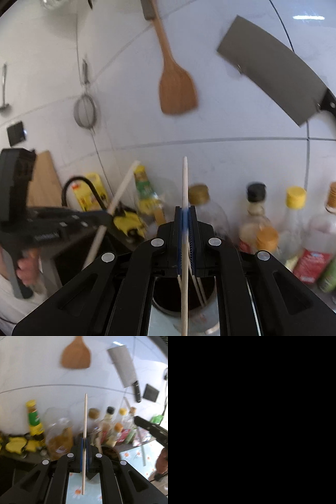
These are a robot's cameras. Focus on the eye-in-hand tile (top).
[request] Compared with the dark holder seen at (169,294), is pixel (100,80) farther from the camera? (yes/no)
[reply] Yes
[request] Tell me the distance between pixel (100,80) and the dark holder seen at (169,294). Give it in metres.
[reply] 0.651 m
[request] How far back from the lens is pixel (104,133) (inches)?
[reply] 23.4 in
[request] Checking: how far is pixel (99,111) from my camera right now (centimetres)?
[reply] 56.0 cm
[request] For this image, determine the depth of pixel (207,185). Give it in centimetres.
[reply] 33.9 cm
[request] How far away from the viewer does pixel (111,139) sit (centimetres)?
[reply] 56.8 cm
